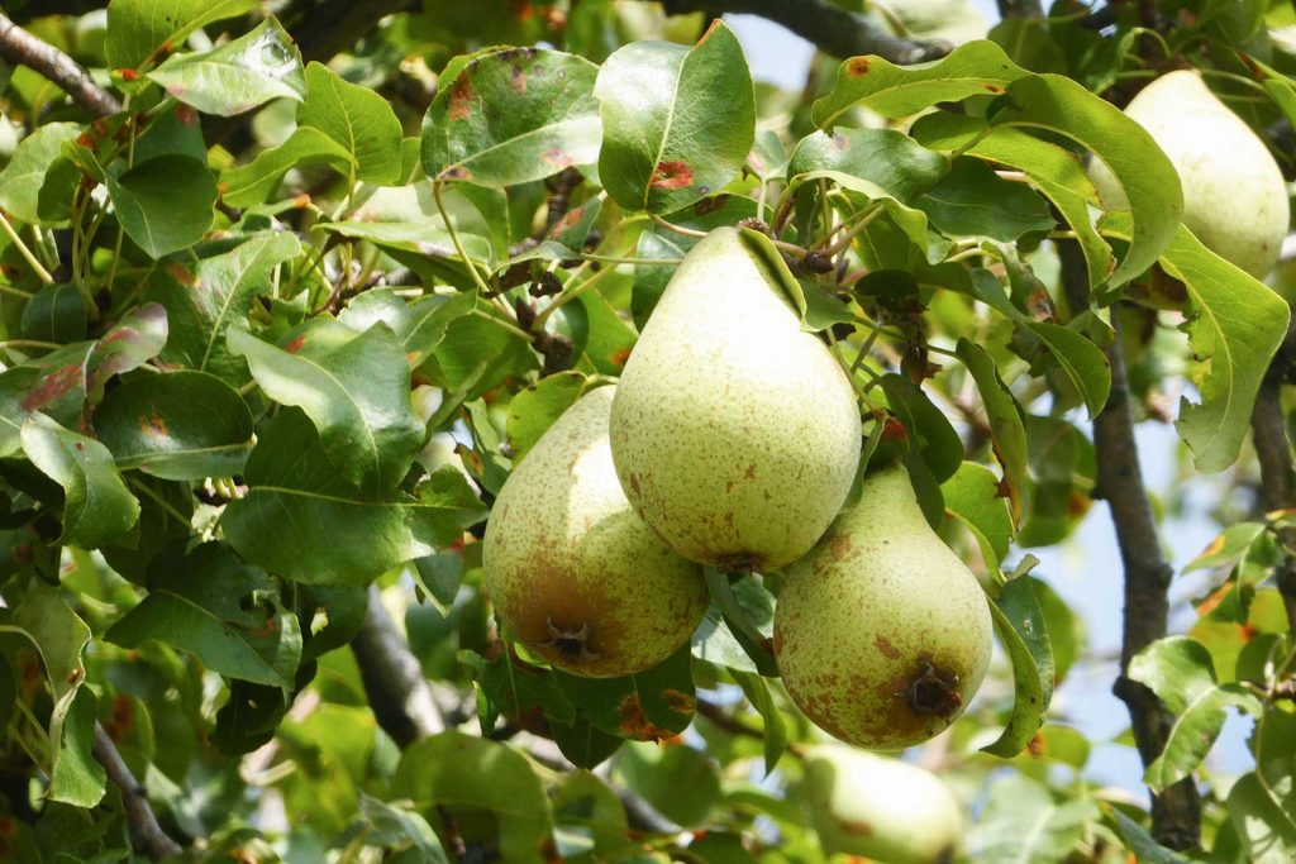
Of the green leaf seen at [334, 516] and the green pear seen at [734, 415], the one in front from the camera's view is the green pear.
The camera sees the cluster of pear seen at [737, 504] at a depth of 0.611 m.
The camera sees the point at [834, 473] at a depth of 0.624 m.
